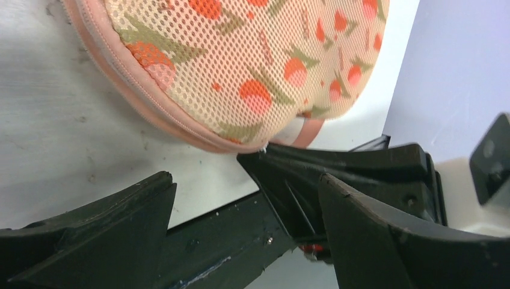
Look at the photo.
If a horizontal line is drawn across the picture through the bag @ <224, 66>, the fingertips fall below it.
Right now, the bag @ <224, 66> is 2.4 inches from the gripper tips.
